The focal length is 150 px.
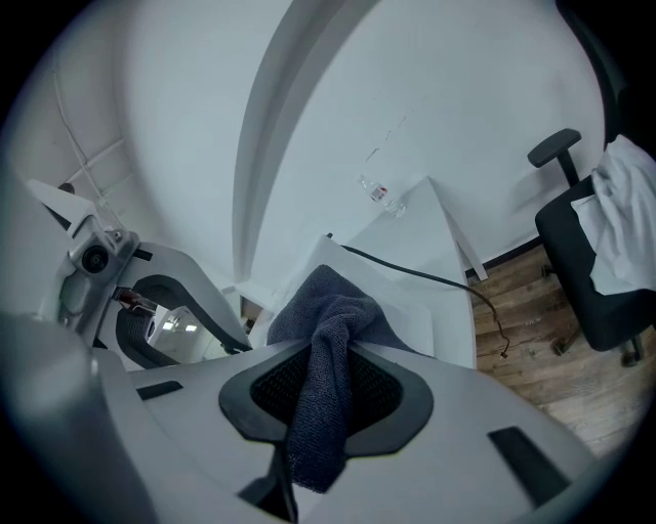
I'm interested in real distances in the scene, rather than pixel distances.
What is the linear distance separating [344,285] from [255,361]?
0.086 m

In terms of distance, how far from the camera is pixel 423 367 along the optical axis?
5.9 centimetres

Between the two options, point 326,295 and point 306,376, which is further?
point 326,295

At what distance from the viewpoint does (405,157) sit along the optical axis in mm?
506

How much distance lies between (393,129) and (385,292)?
0.625 m

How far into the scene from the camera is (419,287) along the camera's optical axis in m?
0.319

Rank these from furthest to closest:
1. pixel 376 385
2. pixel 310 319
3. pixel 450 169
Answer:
1. pixel 450 169
2. pixel 310 319
3. pixel 376 385

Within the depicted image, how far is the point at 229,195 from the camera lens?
76.3 centimetres

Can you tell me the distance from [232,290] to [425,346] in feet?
8.795

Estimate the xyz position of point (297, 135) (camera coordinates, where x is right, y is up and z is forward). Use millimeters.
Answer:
(-135, 575, 563)

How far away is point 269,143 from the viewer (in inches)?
24.35

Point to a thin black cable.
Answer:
(411, 271)

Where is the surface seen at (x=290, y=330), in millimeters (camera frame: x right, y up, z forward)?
(-28, -49, 109)

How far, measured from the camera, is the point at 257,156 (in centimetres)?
68.1

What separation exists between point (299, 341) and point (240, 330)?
0.042m

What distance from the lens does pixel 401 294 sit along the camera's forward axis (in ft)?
0.608

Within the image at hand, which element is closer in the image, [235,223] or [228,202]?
[228,202]

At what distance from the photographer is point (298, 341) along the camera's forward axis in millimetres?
99

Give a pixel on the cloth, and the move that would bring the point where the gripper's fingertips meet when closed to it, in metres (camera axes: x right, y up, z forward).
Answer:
(330,307), offset (0.009, 0.021, 0.007)
